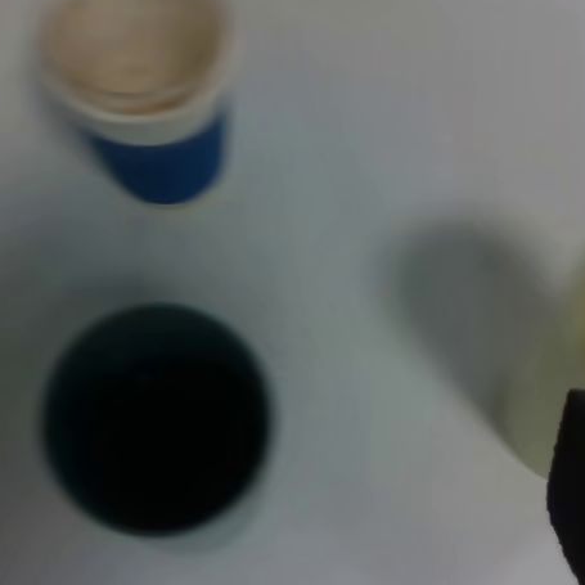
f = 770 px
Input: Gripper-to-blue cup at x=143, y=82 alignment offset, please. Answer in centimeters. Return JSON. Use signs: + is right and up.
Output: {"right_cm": -3.3, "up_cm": 3.2}
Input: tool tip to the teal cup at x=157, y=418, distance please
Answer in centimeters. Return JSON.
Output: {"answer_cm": 20.1}
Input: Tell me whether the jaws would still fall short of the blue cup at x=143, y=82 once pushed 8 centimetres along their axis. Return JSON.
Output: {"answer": true}
